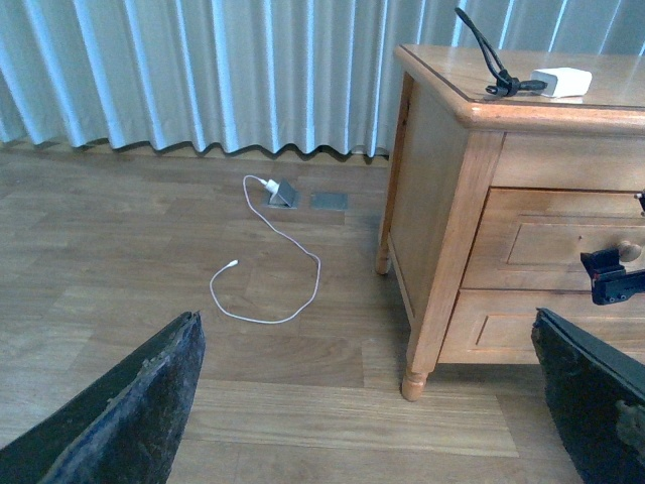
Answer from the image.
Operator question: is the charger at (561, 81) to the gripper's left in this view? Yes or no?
no

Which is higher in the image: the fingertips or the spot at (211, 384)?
the fingertips

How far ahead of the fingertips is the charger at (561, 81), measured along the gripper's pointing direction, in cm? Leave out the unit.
36.2

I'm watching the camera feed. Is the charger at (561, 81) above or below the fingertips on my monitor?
above

